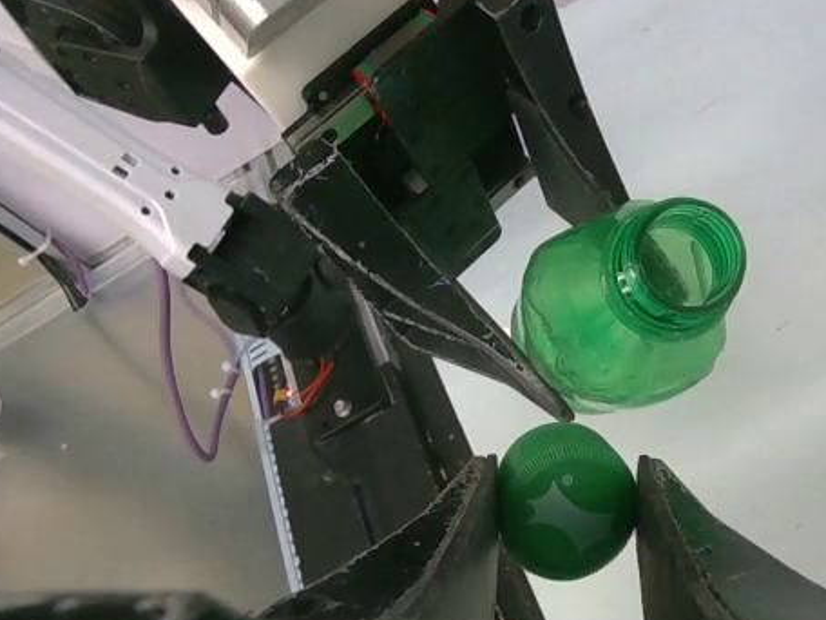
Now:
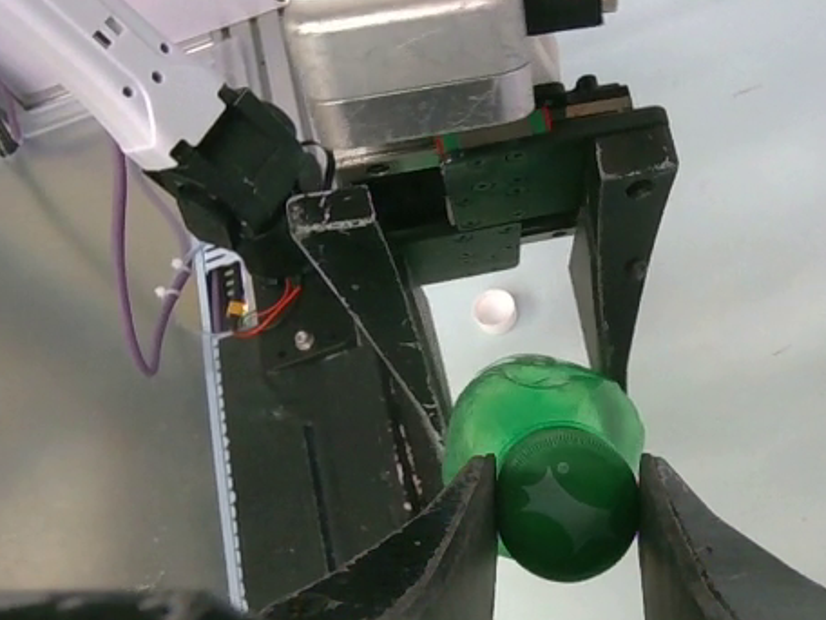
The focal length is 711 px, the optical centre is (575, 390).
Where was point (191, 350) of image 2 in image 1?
[246, 439]
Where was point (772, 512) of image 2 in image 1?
[802, 476]
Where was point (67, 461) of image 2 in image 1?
[150, 558]
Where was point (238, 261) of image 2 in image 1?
[278, 354]
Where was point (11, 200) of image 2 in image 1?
[85, 346]
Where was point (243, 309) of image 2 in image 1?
[287, 394]
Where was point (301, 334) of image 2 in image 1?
[339, 403]
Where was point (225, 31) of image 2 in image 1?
[246, 168]
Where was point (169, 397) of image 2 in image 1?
[232, 485]
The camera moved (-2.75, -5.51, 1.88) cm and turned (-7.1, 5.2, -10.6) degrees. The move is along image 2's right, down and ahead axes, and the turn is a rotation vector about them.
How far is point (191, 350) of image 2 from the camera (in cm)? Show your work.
In image 1: (246, 439)
Lens distortion: small
Without the rotation = (246, 439) rotated by (7.1, -5.2, 10.6) degrees = (167, 281)
Disparity in y = 281 - 350 = -69 px
Pixels from centre = 281 - 390 = -109 px
Depth = (focal length · move down - pixels from centre · move ahead) / disparity = (711 · (-5.51) - (-109) · 1.88) / (-69) = (-3917.61 - (-204.92)) / (-69) = -3712.69 / (-69) = 53.8 cm
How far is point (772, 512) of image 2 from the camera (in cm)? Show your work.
In image 1: (802, 476)
Lens distortion: small
Without the rotation = (802, 476) rotated by (7.1, -5.2, 10.6) degrees = (720, 420)
Disparity in y = 420 - 512 = -92 px
Pixels from centre = 420 - 390 = 30 px
Depth = (focal length · move down - pixels from centre · move ahead) / disparity = (711 · (-5.51) - 30 · 1.88) / (-92) = (-3917.61 - 56.4) / (-92) = -3974.01 / (-92) = 43.2 cm
